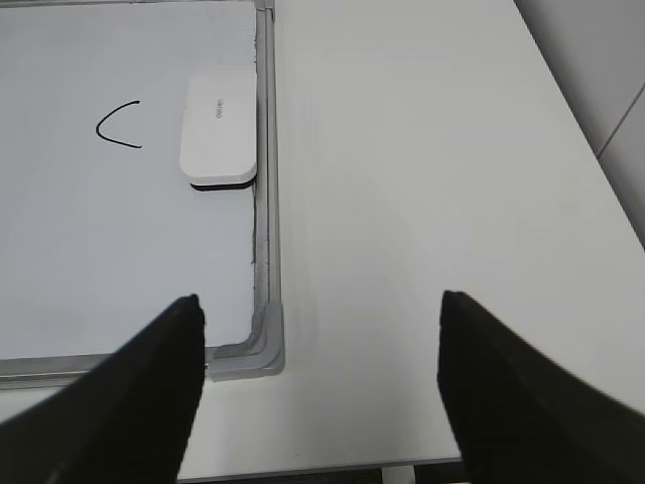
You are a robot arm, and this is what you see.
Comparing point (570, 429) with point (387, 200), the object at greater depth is point (387, 200).
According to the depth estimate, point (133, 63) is 50.7 cm from the camera.
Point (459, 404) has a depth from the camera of 10.4 cm.
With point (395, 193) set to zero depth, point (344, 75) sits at 8.7 cm.
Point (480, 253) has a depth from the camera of 38.2 cm.
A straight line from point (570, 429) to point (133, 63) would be 53.1 cm long.
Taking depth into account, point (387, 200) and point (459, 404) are 31.4 cm apart.
